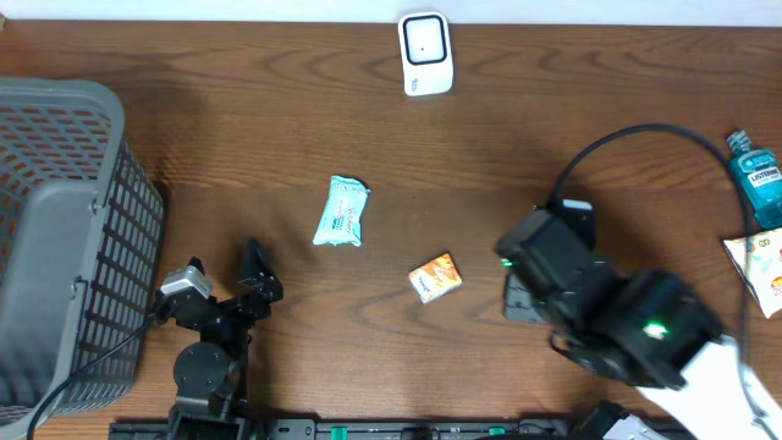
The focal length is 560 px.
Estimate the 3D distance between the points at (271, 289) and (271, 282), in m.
0.02
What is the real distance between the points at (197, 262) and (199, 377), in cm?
21.9
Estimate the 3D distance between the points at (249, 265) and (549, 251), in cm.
38.8
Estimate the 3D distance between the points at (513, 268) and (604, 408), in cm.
35.1
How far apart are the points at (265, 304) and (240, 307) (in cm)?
4.5
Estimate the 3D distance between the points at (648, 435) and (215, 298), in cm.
53.7
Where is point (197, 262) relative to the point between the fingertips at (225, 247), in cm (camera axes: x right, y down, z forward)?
-4.1, 2.0, 1.1
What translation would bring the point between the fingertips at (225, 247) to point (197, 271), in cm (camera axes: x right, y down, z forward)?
-4.1, 3.4, 0.9
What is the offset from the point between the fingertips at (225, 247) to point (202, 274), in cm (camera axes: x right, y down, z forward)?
-3.6, 3.7, 1.4
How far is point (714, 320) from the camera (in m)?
0.40
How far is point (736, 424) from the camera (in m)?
0.39
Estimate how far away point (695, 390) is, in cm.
38.9
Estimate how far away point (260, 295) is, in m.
0.70
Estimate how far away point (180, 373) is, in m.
0.58
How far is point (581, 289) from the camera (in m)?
0.45
